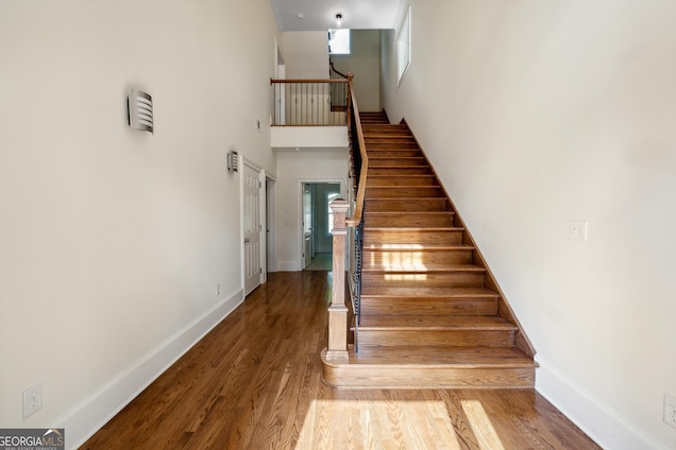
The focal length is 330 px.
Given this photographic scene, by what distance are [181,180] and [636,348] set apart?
10.1ft

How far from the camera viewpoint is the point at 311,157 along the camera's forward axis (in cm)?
666

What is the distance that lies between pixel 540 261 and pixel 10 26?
9.84 feet

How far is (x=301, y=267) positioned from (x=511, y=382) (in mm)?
4974

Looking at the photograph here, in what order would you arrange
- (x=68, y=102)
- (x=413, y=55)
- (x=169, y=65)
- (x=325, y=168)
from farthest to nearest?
(x=325, y=168) > (x=413, y=55) > (x=169, y=65) > (x=68, y=102)

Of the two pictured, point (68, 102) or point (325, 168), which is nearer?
point (68, 102)

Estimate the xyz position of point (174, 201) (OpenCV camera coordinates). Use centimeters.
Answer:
(-130, -19, 265)

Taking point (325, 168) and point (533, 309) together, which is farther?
point (325, 168)

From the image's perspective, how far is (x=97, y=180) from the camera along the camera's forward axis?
5.89 ft

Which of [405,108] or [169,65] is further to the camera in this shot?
[405,108]

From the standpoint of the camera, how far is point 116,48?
6.35 ft

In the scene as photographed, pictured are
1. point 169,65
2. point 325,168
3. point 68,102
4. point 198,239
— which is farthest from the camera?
point 325,168

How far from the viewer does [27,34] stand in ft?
4.58

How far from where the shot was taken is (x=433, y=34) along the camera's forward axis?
15.0 feet

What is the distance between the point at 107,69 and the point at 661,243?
2.89 meters

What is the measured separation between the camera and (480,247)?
320 centimetres

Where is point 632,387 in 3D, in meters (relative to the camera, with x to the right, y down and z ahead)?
(1.39, 0.77, 1.58)

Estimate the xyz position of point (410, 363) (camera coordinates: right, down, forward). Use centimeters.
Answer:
(50, 95, 228)

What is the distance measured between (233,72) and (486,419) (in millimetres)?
4183

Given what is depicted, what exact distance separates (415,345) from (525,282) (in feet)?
3.06

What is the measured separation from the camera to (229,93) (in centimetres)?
385

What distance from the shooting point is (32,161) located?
1419mm

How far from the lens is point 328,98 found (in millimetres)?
7232
